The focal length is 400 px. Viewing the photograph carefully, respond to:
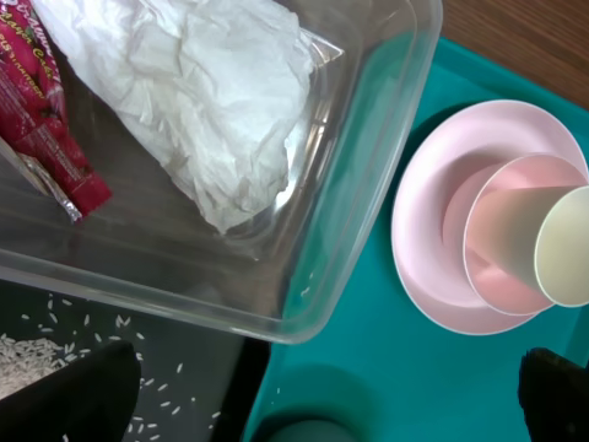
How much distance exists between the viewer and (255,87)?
0.799 feet

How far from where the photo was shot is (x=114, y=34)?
0.21 m

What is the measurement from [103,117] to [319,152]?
136 mm

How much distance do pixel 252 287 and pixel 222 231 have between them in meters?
0.06

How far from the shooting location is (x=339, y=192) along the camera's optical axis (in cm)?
26.1

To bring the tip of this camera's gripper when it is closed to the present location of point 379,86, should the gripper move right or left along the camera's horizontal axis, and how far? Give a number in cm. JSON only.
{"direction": "right", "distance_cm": 4.1}

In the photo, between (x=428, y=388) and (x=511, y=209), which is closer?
(x=511, y=209)

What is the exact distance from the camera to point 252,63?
0.24 metres

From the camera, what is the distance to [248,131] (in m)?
0.25

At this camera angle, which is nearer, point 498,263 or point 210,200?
point 210,200

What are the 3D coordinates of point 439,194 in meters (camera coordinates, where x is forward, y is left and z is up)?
(0.302, -0.114, 0.021)

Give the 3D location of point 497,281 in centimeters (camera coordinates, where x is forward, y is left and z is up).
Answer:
(30.1, -16.1, -4.8)

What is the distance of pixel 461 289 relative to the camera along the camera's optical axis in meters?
0.32

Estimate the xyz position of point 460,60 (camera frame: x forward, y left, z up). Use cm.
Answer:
(28.4, -12.3, 11.9)

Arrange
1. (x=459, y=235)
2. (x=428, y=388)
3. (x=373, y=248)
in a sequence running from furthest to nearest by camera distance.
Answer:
(x=428, y=388) > (x=373, y=248) > (x=459, y=235)

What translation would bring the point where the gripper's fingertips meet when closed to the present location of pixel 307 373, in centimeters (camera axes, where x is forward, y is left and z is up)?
(21.6, -0.3, -8.5)

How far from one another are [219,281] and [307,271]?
0.202ft

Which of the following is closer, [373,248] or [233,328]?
[233,328]

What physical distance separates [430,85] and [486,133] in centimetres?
5.8

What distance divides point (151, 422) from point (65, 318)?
9.6 cm

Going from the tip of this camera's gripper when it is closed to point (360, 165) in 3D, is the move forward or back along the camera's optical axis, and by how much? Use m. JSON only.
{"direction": "forward", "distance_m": 0.118}

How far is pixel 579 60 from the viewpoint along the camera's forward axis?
0.32 meters

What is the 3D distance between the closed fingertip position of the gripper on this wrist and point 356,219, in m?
0.11

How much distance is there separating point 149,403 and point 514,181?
0.31 m

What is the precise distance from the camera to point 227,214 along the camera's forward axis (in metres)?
0.25

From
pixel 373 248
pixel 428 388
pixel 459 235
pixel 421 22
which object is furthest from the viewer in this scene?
pixel 428 388

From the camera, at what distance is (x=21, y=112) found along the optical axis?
0.698 feet
